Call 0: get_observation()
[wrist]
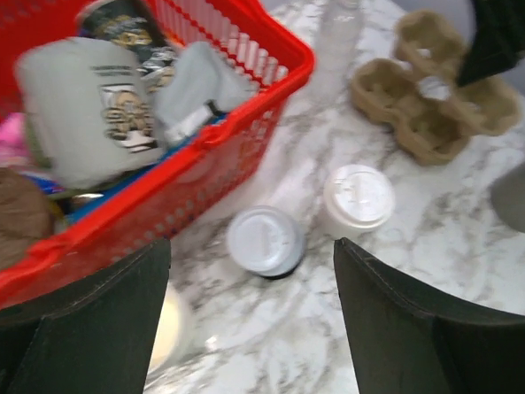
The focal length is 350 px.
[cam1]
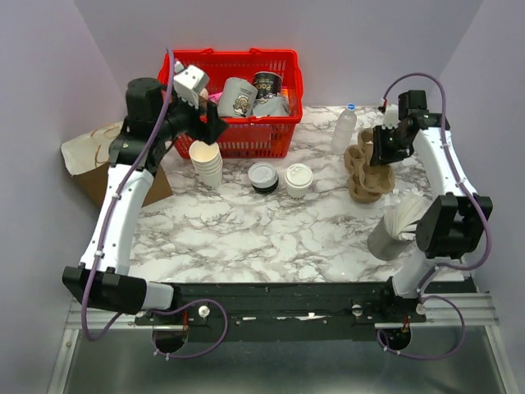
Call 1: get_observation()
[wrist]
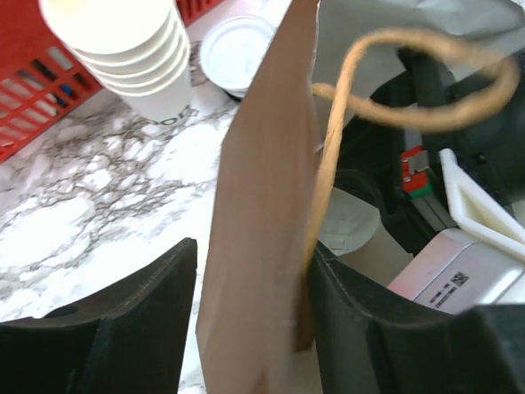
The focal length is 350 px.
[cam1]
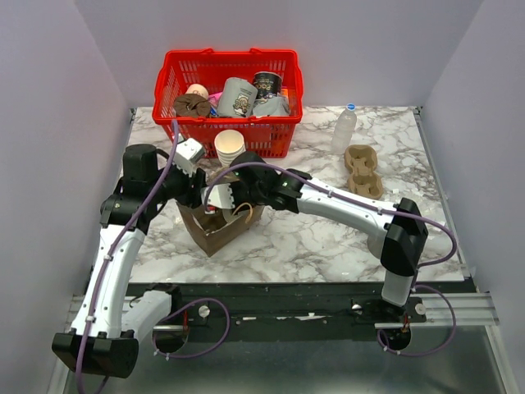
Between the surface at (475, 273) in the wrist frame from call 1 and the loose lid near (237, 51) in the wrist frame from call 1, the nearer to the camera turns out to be the surface at (475, 273) in the wrist frame from call 1.
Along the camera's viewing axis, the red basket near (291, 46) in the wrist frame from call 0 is 35.6 cm out.
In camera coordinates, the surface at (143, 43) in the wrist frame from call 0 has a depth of 40.9 cm.
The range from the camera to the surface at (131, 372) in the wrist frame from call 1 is 7.5 cm.
